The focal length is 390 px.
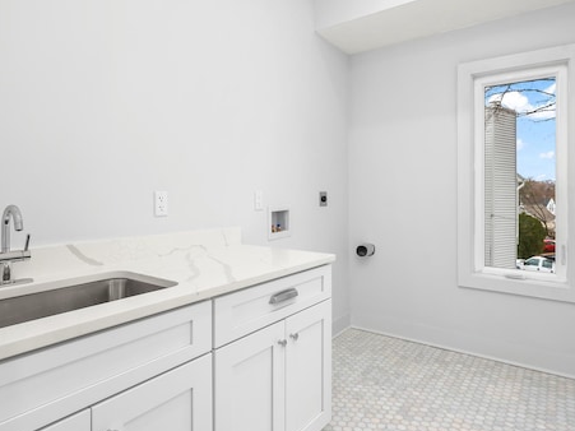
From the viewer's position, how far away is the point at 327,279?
5.96 feet

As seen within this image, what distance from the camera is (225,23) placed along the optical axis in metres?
2.11

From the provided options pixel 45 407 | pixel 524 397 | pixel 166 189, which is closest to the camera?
pixel 45 407

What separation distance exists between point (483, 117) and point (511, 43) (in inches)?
19.6

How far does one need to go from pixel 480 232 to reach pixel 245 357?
7.09 ft

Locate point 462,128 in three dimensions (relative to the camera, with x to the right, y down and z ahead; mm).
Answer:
(1231, -619, 2750)

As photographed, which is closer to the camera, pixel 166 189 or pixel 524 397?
pixel 166 189

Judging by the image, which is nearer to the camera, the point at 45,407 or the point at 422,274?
the point at 45,407

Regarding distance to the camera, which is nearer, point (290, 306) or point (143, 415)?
point (143, 415)

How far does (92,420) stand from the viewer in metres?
0.92

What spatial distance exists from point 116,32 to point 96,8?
0.11 metres

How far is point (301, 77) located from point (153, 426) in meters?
2.31

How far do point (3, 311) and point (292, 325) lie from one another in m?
0.98

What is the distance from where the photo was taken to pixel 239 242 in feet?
7.17

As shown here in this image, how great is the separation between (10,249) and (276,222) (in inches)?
60.2

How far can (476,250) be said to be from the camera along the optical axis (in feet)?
9.26

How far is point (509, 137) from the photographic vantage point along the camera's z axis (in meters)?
2.75

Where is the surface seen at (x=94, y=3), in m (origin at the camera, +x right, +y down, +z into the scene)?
(-0.78, -0.86, 1.54)

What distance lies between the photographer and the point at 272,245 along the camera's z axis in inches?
98.8

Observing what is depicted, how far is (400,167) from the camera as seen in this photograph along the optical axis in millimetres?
3042

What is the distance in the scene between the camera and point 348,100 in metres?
3.26

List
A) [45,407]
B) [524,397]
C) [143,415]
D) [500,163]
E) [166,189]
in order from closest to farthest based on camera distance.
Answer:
[45,407]
[143,415]
[166,189]
[524,397]
[500,163]

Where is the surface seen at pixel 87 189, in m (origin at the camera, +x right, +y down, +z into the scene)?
(-0.81, -0.11, 1.55)
